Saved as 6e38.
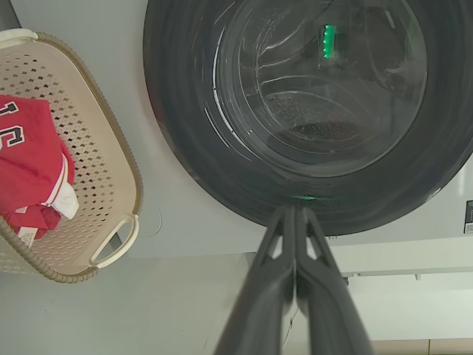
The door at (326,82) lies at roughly four hundred seventy-four millimetres from the camera.
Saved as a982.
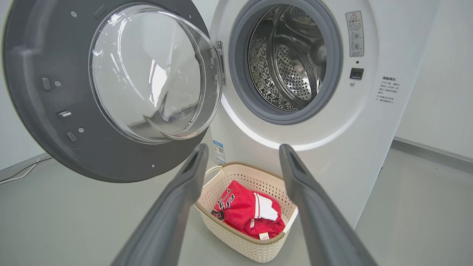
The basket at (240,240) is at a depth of four hundred nineteen millimetres.
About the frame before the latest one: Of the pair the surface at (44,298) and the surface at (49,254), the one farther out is the surface at (44,298).
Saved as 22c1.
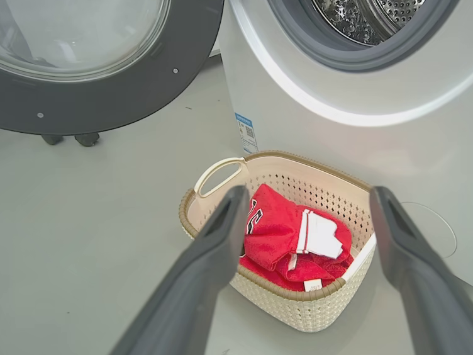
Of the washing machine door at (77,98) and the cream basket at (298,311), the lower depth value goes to the cream basket.
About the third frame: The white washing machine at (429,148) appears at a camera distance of three hundred forty-six millimetres.
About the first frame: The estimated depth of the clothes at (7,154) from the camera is three hundred seventy-seven millimetres.
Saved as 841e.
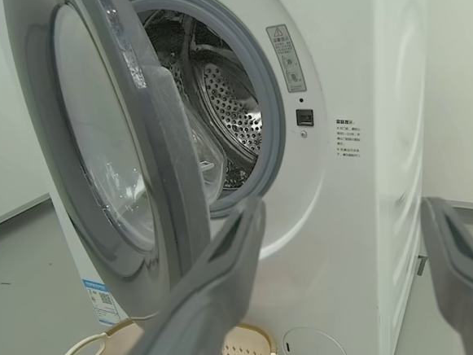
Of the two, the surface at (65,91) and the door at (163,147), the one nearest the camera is the door at (163,147).
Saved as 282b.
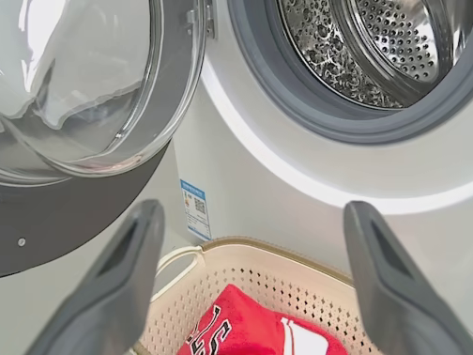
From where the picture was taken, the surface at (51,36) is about three hundred thirty-two millimetres away.
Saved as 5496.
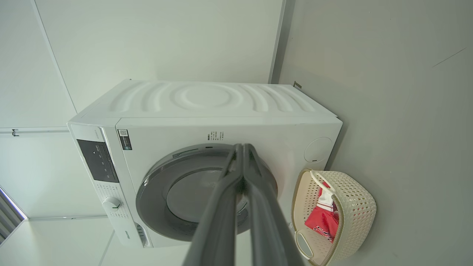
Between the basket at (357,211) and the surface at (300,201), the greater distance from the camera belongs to the surface at (300,201).
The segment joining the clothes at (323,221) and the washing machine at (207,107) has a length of five hundred ten millimetres.
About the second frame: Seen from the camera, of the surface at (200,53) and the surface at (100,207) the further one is the surface at (100,207).
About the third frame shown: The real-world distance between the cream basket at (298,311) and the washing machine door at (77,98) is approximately four hundred one millimetres.
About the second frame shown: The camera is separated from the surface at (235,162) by five hundred ninety-five millimetres.
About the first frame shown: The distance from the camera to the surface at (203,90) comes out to four hundred seventy-four millimetres.
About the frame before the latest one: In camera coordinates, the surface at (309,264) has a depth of five hundred fifty-one millimetres.
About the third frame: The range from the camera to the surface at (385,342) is three hundred seventy-two millimetres.
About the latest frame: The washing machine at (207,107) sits five hundred seventy-seven millimetres from the camera.
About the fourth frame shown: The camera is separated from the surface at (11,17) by five hundred seventy-four millimetres.
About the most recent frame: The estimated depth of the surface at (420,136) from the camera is three hundred fifty-three millimetres.
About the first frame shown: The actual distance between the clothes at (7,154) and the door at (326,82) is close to three hundred ninety-nine millimetres.
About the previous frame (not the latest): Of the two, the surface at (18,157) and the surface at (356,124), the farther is the surface at (356,124).
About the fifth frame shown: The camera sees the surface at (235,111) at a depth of five hundred ninety-two millimetres.
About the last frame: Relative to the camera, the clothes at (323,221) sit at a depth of five hundred fifty-one millimetres.
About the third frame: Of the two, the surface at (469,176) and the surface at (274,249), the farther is the surface at (274,249).
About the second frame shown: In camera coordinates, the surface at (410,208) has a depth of five hundred fifty-two millimetres.
